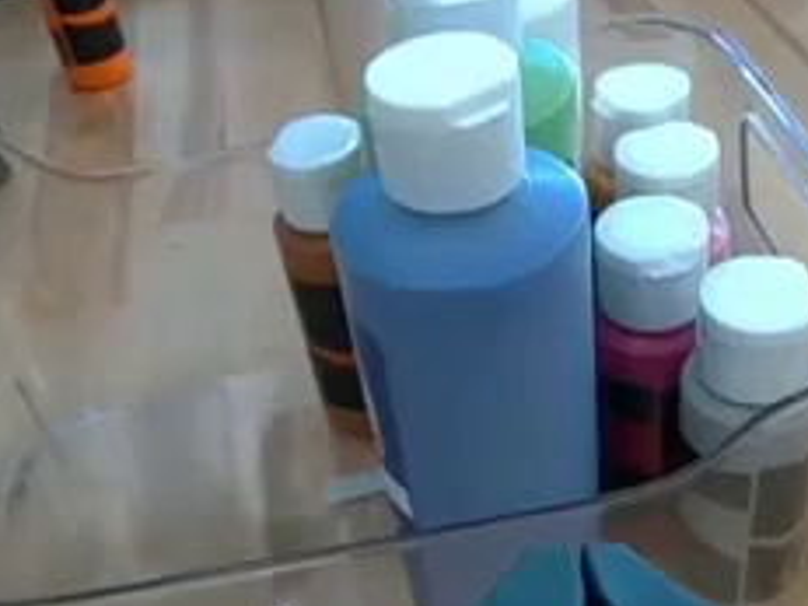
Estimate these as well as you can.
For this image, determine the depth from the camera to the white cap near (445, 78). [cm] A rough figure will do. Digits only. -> 19
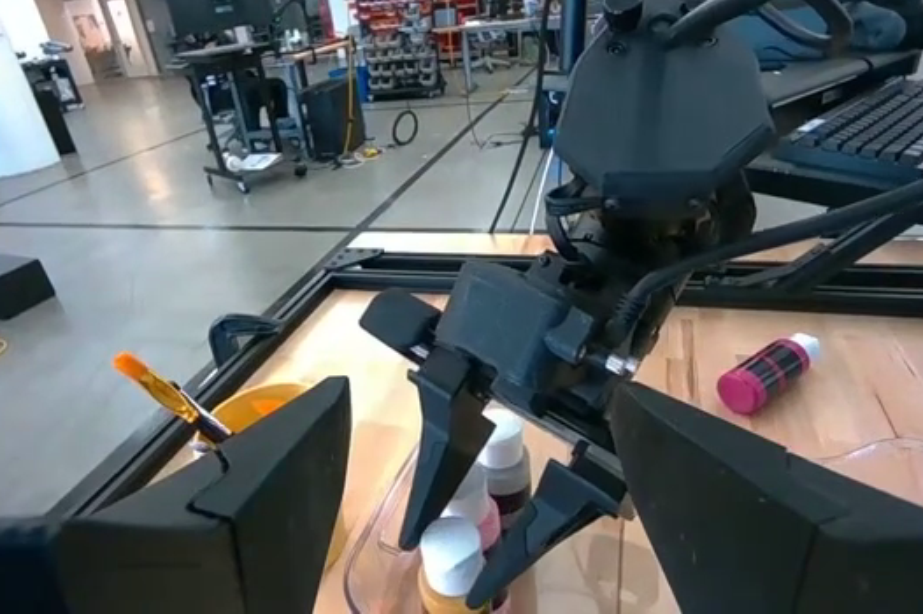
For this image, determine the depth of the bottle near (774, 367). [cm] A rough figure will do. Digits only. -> 44
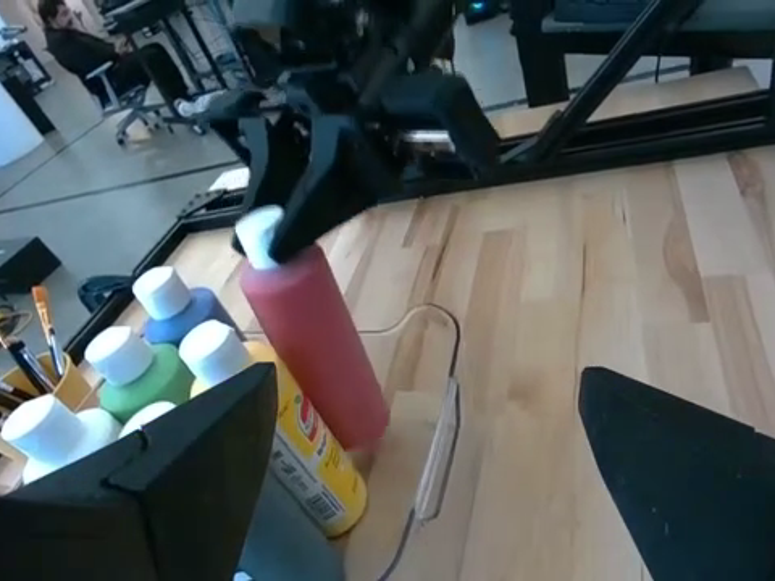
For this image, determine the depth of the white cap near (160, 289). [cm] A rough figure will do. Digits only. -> 31
